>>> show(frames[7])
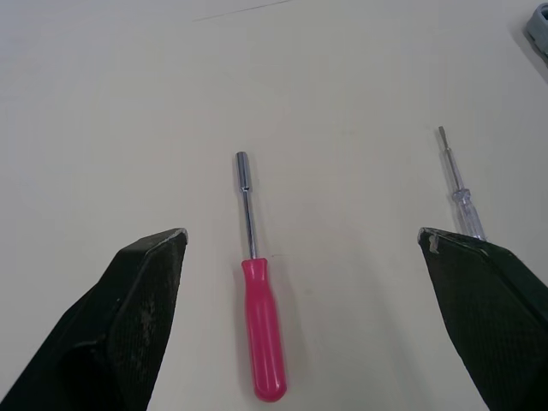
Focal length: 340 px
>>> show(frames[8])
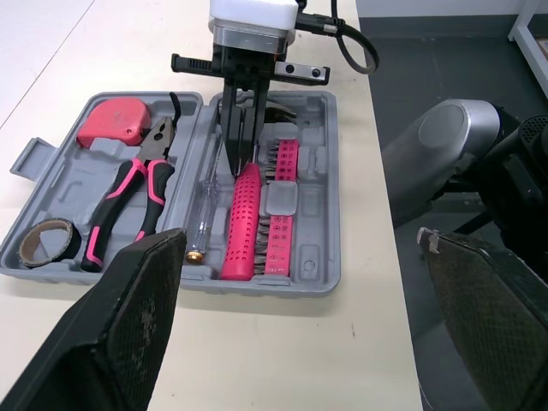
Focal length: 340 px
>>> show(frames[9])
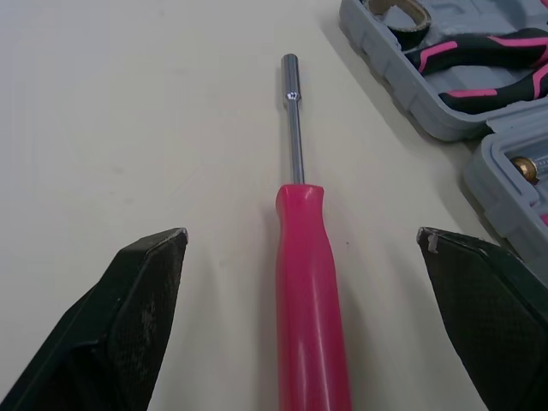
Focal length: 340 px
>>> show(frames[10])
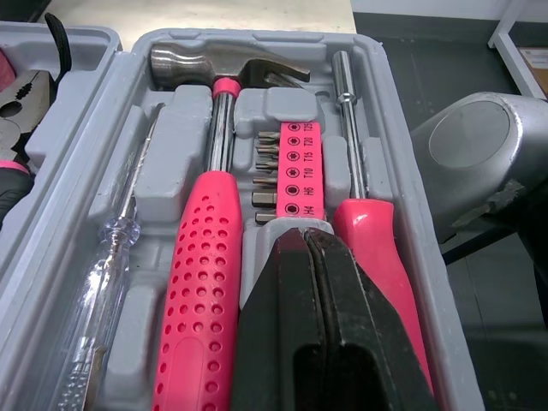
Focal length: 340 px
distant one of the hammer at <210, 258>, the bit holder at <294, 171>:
the bit holder
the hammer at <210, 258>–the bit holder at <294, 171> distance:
46 mm
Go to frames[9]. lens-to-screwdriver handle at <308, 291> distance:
103 mm
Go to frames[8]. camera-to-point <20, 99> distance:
381 mm
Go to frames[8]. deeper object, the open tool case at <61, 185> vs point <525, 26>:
point <525, 26>
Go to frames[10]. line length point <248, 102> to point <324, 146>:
38 mm
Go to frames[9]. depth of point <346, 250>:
135 mm
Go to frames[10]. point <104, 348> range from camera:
93 mm
